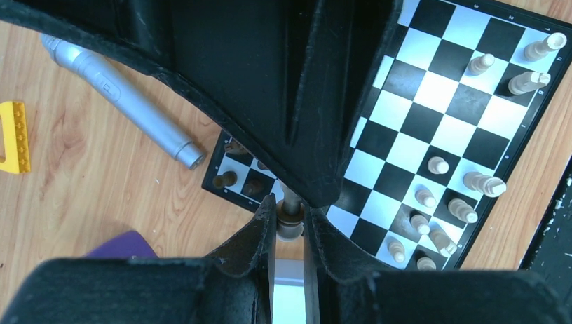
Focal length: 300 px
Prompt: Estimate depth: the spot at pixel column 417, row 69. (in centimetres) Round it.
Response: Maybe 29 centimetres.

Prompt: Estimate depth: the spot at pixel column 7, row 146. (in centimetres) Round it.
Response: Maybe 41 centimetres.

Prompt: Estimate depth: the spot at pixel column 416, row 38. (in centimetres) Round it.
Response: Maybe 29 centimetres.

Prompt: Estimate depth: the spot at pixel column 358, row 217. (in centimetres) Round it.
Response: Maybe 31 centimetres.

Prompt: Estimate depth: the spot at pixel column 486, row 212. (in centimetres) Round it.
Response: Maybe 28 centimetres.

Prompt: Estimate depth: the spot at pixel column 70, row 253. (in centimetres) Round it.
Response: Maybe 42 centimetres.

